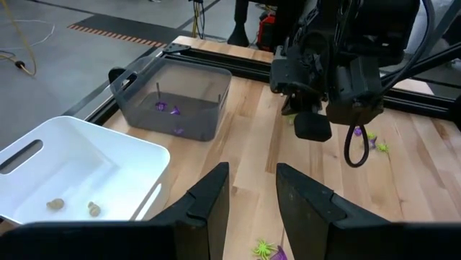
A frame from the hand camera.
Input: Does hugging the left side of the frame give more or less clearance from the white bin @ 95,165 than hugging the right side?
Output: less
Input: Is it true that the part of the white bin @ 95,165 is anywhere but the right half of the image?
Output: yes
